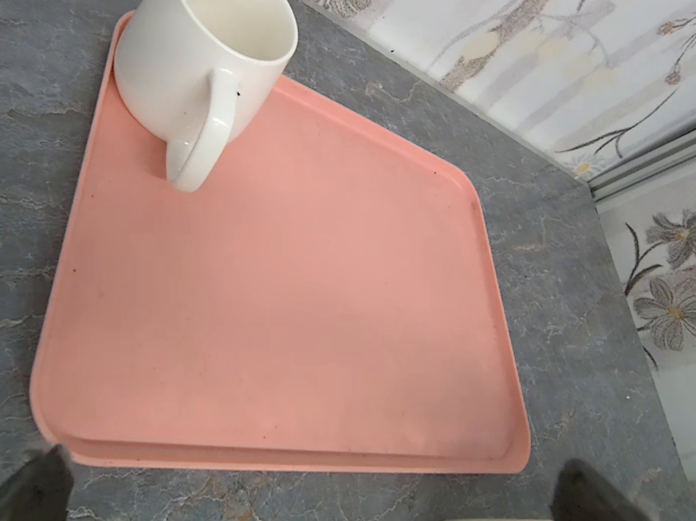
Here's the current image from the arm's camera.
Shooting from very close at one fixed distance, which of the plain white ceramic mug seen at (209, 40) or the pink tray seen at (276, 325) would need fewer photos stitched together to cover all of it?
the plain white ceramic mug
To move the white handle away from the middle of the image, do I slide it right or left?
left
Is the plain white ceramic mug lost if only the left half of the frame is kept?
no
